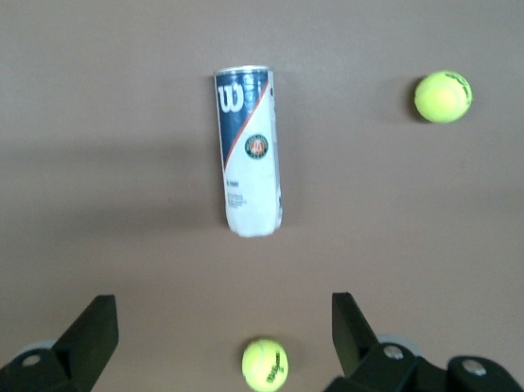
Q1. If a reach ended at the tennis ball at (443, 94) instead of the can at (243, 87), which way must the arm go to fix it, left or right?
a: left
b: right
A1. a: left

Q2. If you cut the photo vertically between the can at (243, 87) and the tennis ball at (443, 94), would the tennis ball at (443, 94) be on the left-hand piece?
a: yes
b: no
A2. b: no

